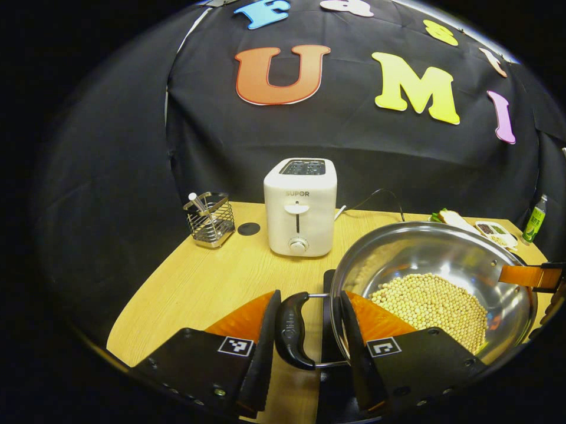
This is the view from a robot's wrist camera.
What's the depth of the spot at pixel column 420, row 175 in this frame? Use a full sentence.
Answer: The depth of the spot at pixel column 420, row 175 is 49.6 centimeters.
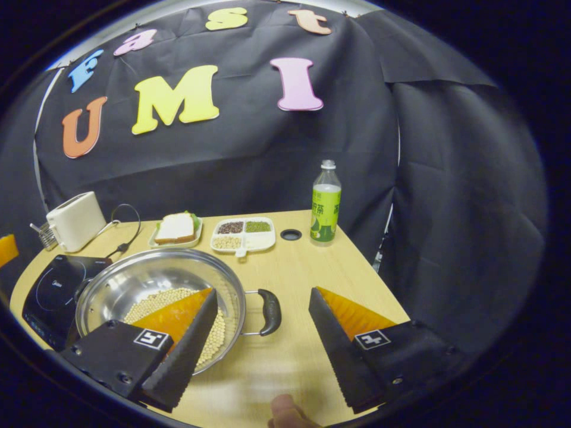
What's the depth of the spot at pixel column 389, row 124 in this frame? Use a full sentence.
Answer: The depth of the spot at pixel column 389, row 124 is 62.9 centimeters.
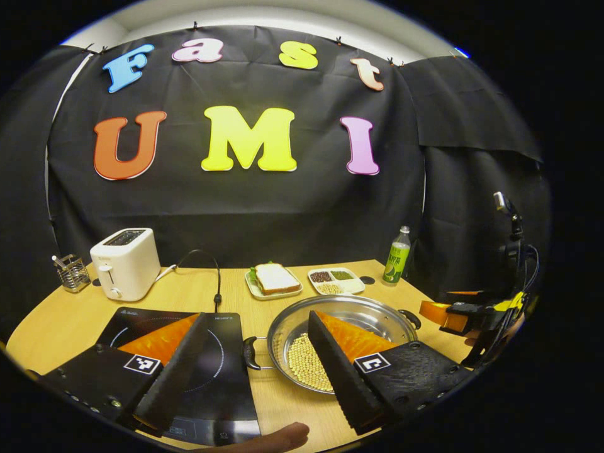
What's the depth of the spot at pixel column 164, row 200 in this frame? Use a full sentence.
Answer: The depth of the spot at pixel column 164, row 200 is 57.3 centimeters.
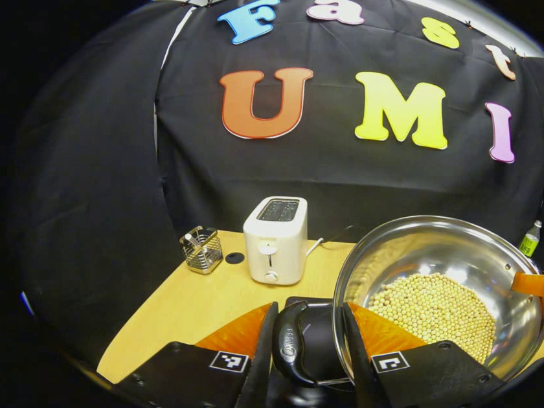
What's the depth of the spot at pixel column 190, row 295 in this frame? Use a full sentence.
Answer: The depth of the spot at pixel column 190, row 295 is 38.3 centimeters.
